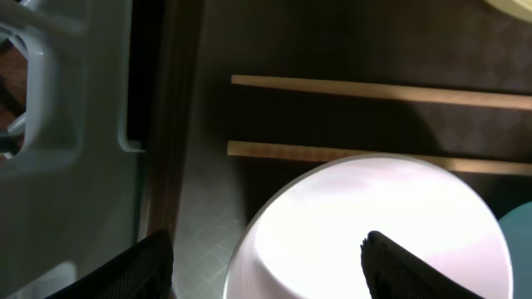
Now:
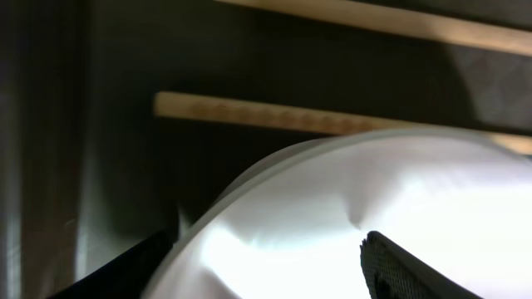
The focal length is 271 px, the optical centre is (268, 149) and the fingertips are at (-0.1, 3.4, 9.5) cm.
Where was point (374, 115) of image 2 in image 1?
[363, 149]
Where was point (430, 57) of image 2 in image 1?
[400, 111]
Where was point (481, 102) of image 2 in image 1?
[441, 138]
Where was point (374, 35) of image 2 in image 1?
[359, 100]
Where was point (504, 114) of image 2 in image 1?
[460, 145]
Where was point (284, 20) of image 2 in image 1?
[302, 95]
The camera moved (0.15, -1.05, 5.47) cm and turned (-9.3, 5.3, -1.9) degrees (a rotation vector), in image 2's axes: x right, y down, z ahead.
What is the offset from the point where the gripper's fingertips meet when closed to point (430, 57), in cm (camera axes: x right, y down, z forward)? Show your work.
Same point in image 1: (400, 111)
Lens distortion: small
Corrected for the turn = (400, 111) rotated by (9.3, -5.3, 1.9) degrees = (376, 71)
Shift in x = 376 - 430 = -54 px
Pixels from centre = 376 - 268 = 108 px
Depth = (focal length * move right - pixels from centre * move ahead) / shift = (271 * 0.15 - 108 * 5.47) / (-54) = (40.65 - 590.76) / (-54) = -550.11 / (-54) = 10.2 cm
Right of the camera = (x - centre x) * depth / focal length = (430 - 268) * 10.2 / 271 = 6.1 cm
Down from the camera = (y - centre y) * depth / focal length = (57 - 149) * 10.2 / 271 = -3.5 cm
From the fingertips = (right, down, depth) - fingertips = (6.1, -3.5, 10.2) - (-0.1, 3.4, 9.5) = (6.2, -6.9, 0.7) cm
Between the fingers? no
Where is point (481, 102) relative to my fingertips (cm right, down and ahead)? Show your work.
Same point in image 1: (441, 138)
Lens distortion: small
Corrected for the turn = (441, 138) rotated by (9.3, -5.3, 1.9) degrees = (411, 100)
Shift in x = 411 - 481 = -70 px
Pixels from centre = 411 - 268 = 143 px
Depth = (focal length * move right - pixels from centre * move ahead) / shift = (271 * 0.15 - 143 * 5.47) / (-70) = (40.65 - 782.21) / (-70) = -741.56 / (-70) = 10.6 cm
Right of the camera ≈ 8.5 cm
Down from the camera ≈ -1.9 cm
From the fingertips = (right, down, depth) - fingertips = (8.5, -1.9, 10.6) - (-0.1, 3.4, 9.5) = (8.6, -5.3, 1.1) cm
Between the fingers? no
